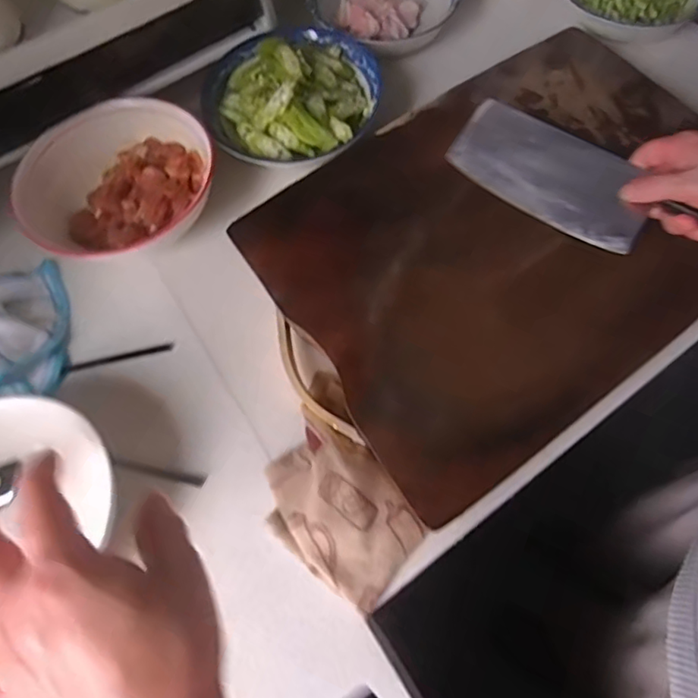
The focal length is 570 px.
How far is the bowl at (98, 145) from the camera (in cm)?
52.4
